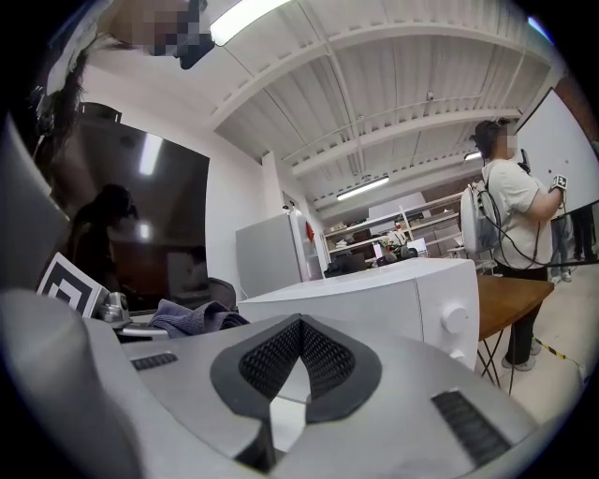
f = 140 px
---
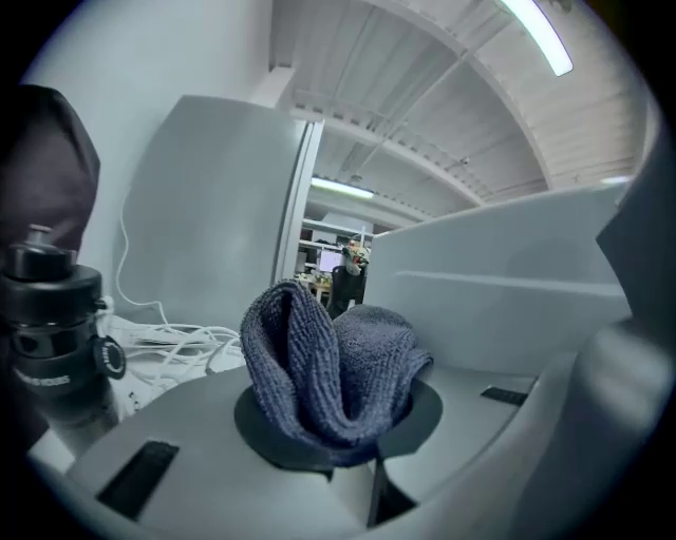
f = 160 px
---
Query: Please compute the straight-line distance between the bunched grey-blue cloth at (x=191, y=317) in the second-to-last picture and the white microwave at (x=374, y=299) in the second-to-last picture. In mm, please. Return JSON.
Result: {"value_mm": 249}
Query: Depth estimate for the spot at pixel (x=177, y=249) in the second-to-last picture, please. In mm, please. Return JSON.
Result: {"value_mm": 421}
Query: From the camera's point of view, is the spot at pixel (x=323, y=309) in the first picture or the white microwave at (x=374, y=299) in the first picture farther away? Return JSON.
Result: {"value": "spot at pixel (x=323, y=309) in the first picture"}
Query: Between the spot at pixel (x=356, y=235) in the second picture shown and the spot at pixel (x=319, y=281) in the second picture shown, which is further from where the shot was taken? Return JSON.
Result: {"value": "spot at pixel (x=356, y=235) in the second picture shown"}
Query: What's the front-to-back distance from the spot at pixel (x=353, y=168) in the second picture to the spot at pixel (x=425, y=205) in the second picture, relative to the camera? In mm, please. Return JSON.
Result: {"value_mm": 909}
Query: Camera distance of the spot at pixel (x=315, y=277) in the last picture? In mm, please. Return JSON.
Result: {"value_mm": 2638}
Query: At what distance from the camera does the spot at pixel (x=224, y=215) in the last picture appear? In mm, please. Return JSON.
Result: {"value_mm": 381}
